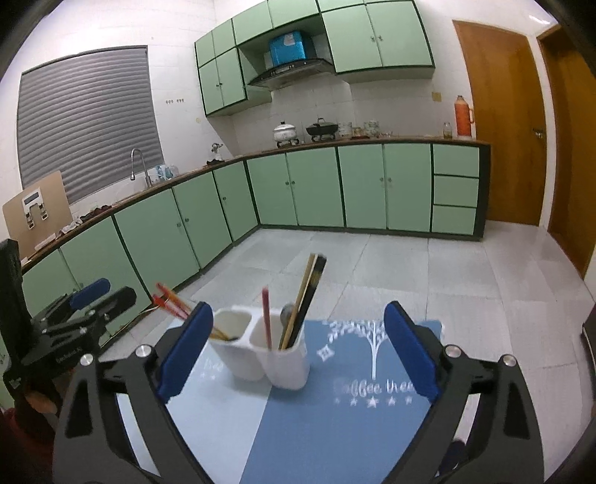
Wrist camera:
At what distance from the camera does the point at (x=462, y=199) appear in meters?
Roughly 1.35 metres from the viewpoint.
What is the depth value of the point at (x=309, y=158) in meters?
I'd estimate 1.81 metres.
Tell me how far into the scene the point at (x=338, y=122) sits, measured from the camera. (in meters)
Looks like 2.02 metres.
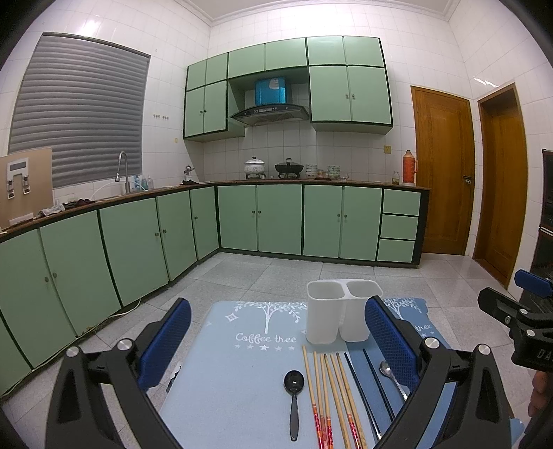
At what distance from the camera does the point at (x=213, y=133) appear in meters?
Roughly 2.26 metres from the viewpoint.
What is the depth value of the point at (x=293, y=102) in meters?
I'd estimate 2.30 metres.
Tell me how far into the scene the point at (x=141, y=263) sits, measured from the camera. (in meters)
Looks like 1.32 metres.
